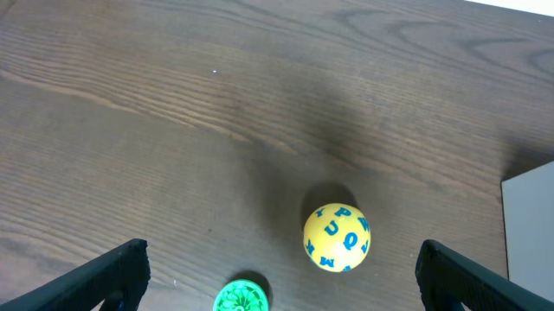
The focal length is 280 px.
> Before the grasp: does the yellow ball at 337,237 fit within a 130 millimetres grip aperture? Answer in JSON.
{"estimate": true}
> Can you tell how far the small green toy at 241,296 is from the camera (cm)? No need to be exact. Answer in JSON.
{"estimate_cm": 26}
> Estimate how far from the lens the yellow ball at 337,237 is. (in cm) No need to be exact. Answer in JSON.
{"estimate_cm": 25}
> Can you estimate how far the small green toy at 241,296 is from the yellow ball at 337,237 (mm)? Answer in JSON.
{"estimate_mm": 108}
